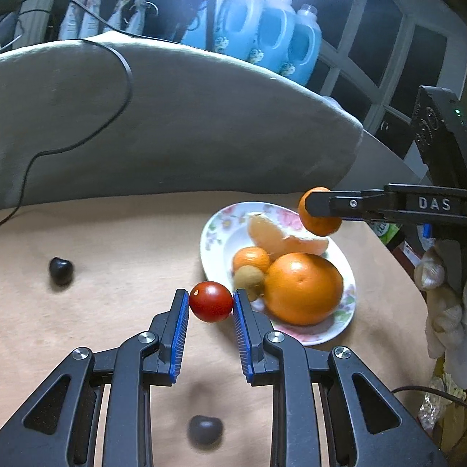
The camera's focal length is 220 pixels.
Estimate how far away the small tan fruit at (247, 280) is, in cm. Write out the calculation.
True size: about 2.9 cm
Endpoints: (235, 271), (263, 291)
Size in pixels = sqrt((263 - 235)^2 + (291 - 271)^2) = 34 px
Depth = focal length * true size / size in pixels = 220 * 2.9 / 34 = 18.8 cm
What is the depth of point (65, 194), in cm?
22.4
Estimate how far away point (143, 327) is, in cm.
16.1
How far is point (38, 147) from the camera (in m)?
0.168
